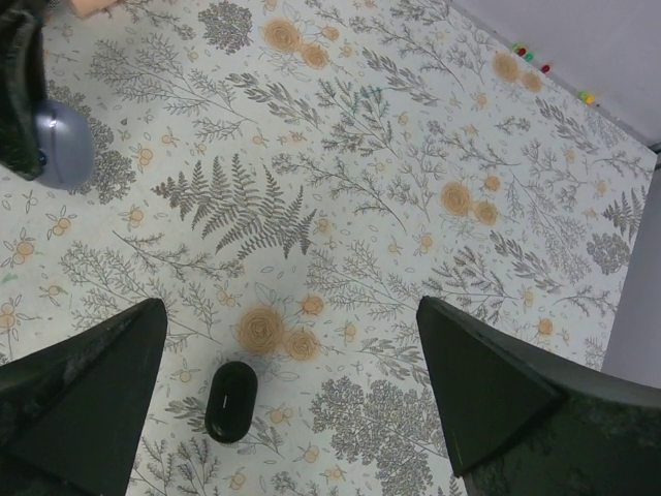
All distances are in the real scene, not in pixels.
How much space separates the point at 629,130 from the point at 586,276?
25.7cm

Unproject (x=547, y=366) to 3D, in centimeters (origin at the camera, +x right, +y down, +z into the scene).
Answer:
(4.2, 2.3, 9.0)

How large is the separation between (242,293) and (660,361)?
45.7 centimetres

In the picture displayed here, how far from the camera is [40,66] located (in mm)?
265

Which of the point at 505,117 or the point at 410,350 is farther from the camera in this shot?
the point at 505,117

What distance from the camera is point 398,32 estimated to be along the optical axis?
53.7 centimetres

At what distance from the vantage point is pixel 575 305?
1.772 ft

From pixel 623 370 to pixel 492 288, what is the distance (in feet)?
0.611

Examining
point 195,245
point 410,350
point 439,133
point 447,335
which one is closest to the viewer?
point 447,335

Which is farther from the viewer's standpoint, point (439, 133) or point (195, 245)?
point (439, 133)

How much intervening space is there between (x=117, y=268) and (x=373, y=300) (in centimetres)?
24.4

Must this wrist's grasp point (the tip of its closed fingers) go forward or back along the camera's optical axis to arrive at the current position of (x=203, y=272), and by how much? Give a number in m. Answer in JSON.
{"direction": "forward", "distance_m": 0.253}

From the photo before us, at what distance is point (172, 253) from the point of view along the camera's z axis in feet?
1.295

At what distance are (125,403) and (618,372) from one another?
1.909ft

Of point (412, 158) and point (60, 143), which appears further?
point (412, 158)

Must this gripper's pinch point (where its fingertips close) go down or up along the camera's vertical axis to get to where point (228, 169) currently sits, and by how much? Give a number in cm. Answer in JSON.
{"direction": "up", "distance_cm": 9.6}

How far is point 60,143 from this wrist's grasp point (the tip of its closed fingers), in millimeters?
219

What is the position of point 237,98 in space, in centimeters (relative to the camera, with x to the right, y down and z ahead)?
(-9.5, -15.2, 44.8)

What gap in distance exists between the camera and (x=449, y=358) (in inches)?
4.85

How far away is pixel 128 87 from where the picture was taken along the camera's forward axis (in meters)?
0.412

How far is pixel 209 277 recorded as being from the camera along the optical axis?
402 mm

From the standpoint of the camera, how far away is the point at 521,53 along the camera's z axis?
24.25 inches

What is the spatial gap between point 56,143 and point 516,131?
0.505 meters

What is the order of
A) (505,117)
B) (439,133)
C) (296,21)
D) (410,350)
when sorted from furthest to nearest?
(505,117) → (439,133) → (296,21) → (410,350)

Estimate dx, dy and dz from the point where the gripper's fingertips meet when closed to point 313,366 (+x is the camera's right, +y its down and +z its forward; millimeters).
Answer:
(-3, 91, 269)

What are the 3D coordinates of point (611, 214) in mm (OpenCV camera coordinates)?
(353, -42, 591)

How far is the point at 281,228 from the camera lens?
0.435m
